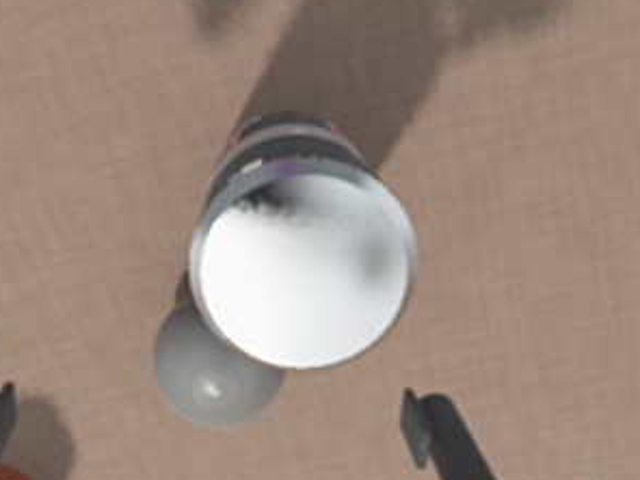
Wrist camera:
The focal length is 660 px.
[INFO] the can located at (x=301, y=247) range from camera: 18.7 cm
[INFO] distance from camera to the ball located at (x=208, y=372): 26.5 cm
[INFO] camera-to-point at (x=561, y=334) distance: 34.1 cm
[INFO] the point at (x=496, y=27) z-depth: 29.4 cm
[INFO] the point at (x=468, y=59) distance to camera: 29.7 cm
